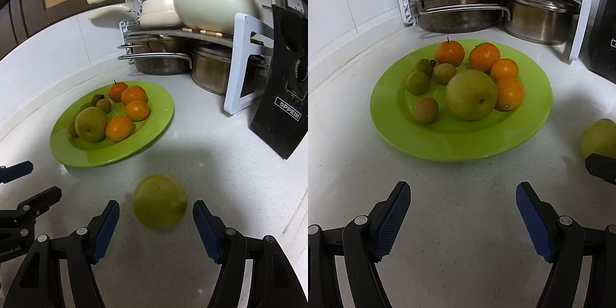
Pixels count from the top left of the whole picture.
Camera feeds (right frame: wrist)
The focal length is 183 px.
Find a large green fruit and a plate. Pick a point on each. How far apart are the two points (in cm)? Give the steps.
Large green fruit: at (471, 95), depth ≈ 15.8 cm
Plate: at (536, 111), depth ≈ 17.8 cm
Difference in the image plane ≈ 7.0 cm
Depth difference = 17.8 - 15.8 = 2.0 cm
Straight-line distance = sqrt(difference in the image plane^2 + depth difference^2) = sqrt(7.0^2 + 2.0^2) = 7.3 cm
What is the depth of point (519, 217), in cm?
13.4
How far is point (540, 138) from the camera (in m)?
0.178
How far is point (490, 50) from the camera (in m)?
0.214
